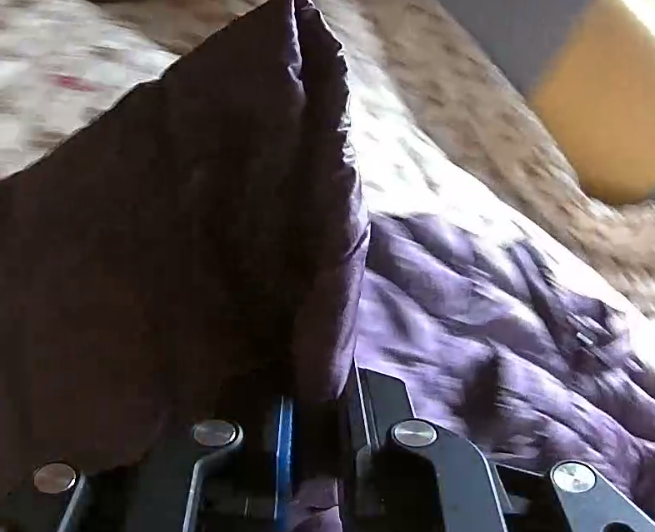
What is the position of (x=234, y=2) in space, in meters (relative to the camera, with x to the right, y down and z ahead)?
(-0.131, -0.367, 0.650)

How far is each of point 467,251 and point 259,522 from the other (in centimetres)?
32.3

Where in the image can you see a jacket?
[522, 344]

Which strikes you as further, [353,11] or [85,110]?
[353,11]

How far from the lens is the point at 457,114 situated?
3.102 ft

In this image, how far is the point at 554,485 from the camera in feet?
0.218

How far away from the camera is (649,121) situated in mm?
933

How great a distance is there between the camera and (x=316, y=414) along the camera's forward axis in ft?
0.316

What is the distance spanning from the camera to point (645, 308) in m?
1.023

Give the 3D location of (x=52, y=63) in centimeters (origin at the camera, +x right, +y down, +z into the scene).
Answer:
(-19.8, -14.1, 31.1)

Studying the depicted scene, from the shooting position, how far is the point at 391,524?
7.1cm

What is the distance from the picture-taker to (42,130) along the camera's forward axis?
276 millimetres

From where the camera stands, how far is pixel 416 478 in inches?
2.93

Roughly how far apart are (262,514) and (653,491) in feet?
1.484

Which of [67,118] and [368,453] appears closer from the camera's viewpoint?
[368,453]

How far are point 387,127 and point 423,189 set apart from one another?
109 mm

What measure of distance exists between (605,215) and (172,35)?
87.5cm

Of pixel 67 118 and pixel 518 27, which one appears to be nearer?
pixel 67 118
